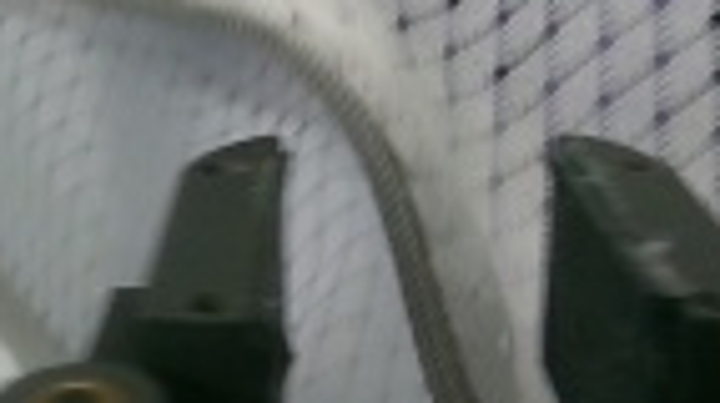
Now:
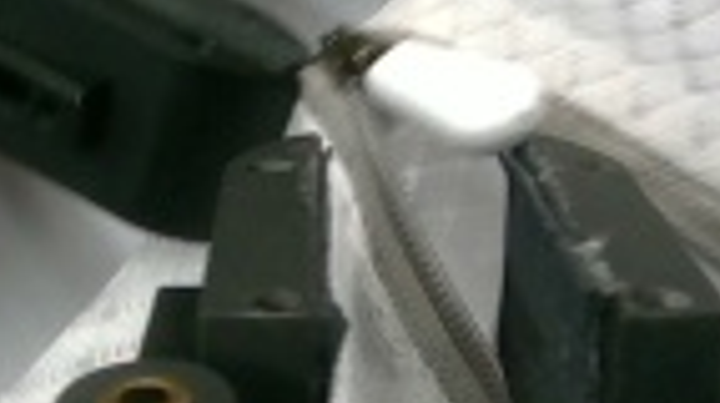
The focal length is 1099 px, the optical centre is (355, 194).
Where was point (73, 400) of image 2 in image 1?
on the gripper
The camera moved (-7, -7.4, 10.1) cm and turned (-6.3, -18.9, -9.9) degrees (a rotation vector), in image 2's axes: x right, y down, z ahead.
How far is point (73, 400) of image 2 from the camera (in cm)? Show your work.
Same point in image 1: it moves with the camera, so can't triangulate
Estimated depth ≈ 7.0 cm
